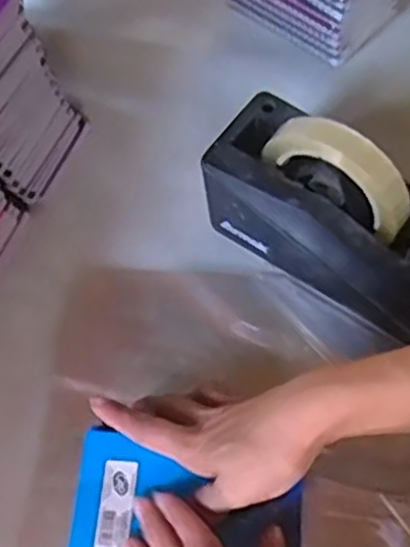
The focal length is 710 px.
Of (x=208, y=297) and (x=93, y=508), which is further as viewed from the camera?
(x=208, y=297)

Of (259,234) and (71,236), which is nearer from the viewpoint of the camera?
(259,234)

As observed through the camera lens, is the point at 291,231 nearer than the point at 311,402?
No

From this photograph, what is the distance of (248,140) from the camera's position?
1.599 ft

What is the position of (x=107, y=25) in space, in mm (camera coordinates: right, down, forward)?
(-89, -227, 655)

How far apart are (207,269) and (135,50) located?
8.92 inches

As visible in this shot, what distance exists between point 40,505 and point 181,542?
132mm

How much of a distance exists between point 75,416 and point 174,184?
0.640 feet

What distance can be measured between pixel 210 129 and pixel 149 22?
13.6cm

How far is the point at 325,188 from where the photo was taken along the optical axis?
0.458 metres

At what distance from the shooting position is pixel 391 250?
17.90 inches

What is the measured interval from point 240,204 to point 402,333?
5.60 inches

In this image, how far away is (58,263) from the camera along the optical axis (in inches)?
21.79

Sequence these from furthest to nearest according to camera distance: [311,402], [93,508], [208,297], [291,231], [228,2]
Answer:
[228,2], [208,297], [291,231], [93,508], [311,402]

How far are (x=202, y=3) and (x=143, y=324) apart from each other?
30.7 cm

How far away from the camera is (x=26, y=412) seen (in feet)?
1.641

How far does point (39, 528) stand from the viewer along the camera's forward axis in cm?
46.8

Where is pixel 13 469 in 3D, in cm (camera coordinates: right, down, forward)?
(-12.7, 13.1, 48.4)

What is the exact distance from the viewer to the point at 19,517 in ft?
1.546

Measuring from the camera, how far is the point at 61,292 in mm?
542

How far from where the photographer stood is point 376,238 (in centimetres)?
45.8

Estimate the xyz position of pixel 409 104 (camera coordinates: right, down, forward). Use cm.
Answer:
(17.6, -14.6, 60.6)

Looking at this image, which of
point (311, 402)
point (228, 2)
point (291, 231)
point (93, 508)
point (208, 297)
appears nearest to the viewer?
point (311, 402)
